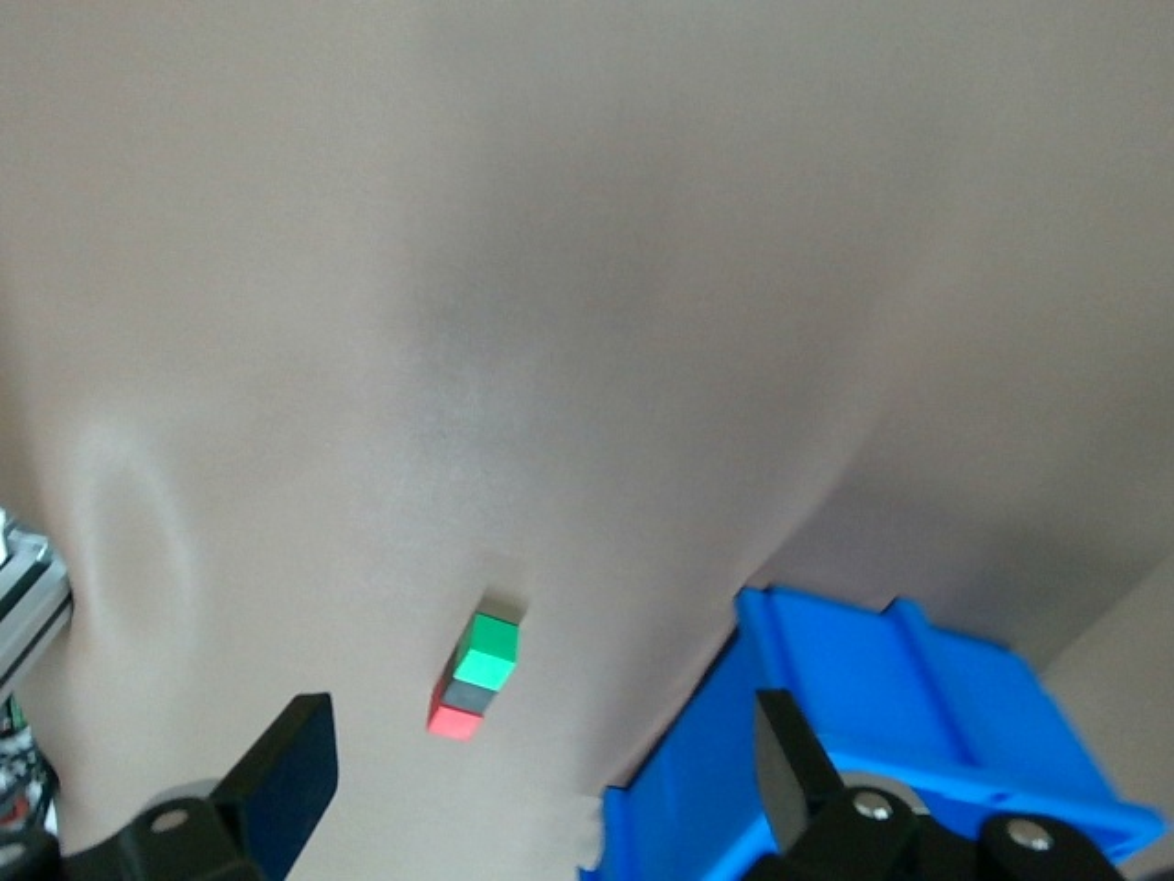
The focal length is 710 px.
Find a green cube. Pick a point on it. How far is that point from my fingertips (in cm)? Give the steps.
Where the fingertips would meet: pixel (544, 702), depth ≈ 16.4 cm
Green cube: pixel (487, 650), depth ≈ 50.8 cm
Ahead = object depth − fingertip depth = 50.8 − 16.4 = 34.4 cm
Right of the fingertips ≈ -6.4 cm
Down from the fingertips ≈ 8.9 cm
Straight-line distance = √(ahead² + right² + down²) = √(34.4² + (-6.4)² + 8.9²) = 36.1 cm
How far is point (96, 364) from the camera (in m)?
0.406
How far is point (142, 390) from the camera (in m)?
0.416
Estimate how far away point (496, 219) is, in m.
0.366
